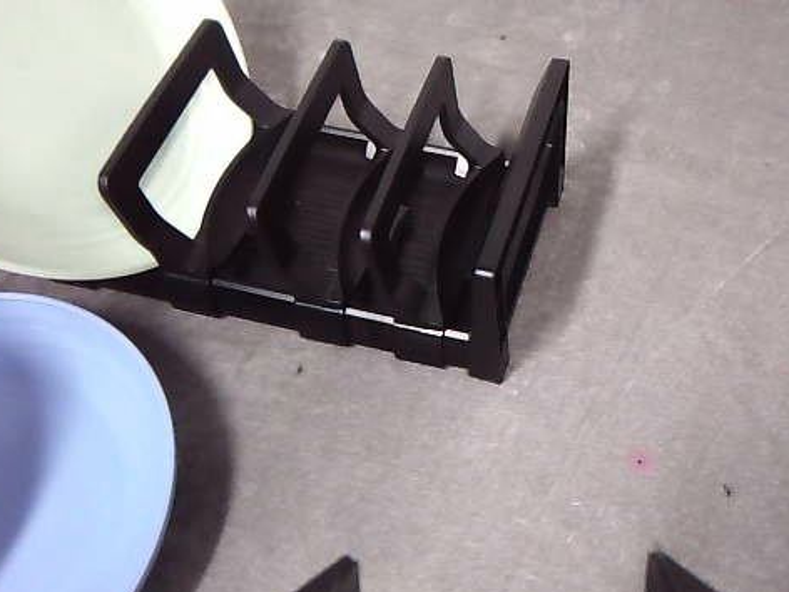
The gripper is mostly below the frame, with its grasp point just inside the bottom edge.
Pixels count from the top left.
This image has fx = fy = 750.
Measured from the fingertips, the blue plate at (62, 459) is 26.9 cm away.
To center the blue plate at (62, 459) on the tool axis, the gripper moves 18.4 cm to the left and 6.7 cm down.
